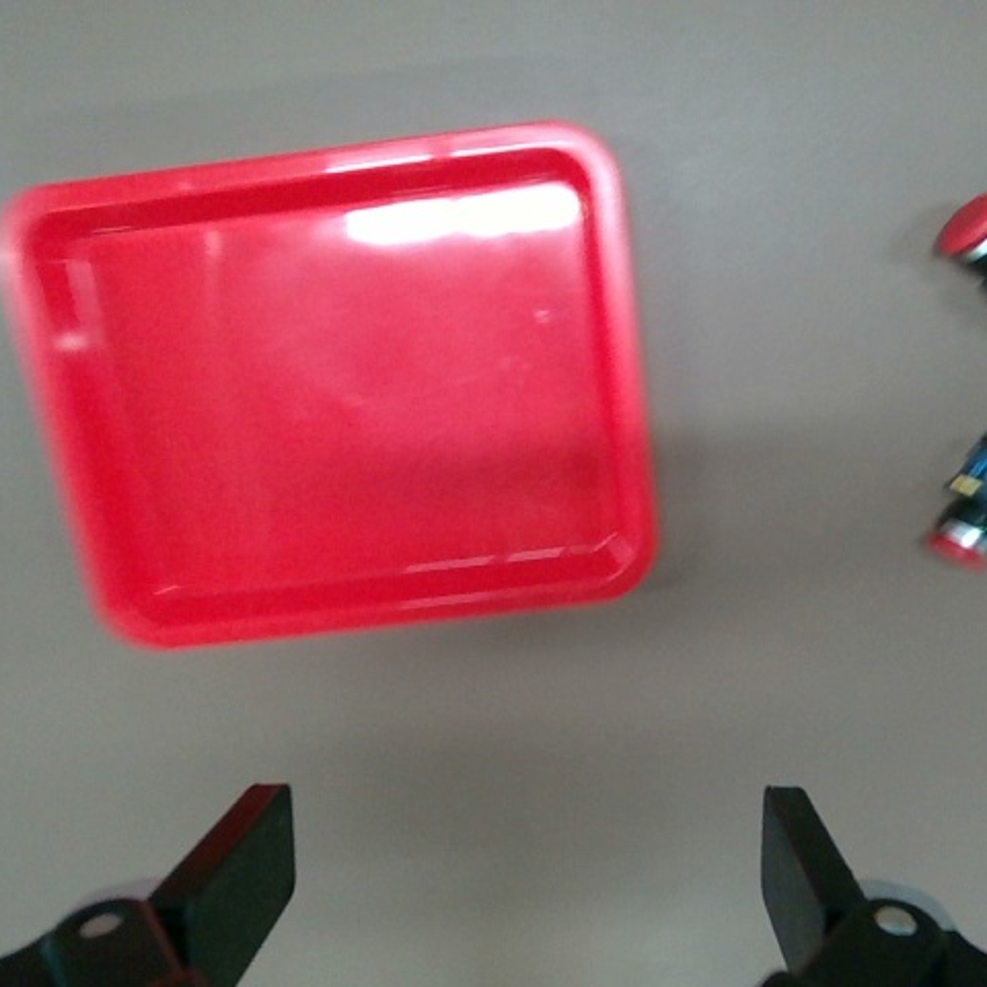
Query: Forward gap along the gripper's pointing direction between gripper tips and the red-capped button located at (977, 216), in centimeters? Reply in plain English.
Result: 28.2 cm ahead.
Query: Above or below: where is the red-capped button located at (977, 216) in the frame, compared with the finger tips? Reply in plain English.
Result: In the frame, the red-capped button located at (977, 216) is above the finger tips.
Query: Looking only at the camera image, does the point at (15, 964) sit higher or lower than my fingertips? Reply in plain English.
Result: The point at (15, 964) is lower in the camera image.
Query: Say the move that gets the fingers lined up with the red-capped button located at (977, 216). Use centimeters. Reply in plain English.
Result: It needs 22.5 cm right and 19.3 cm up.
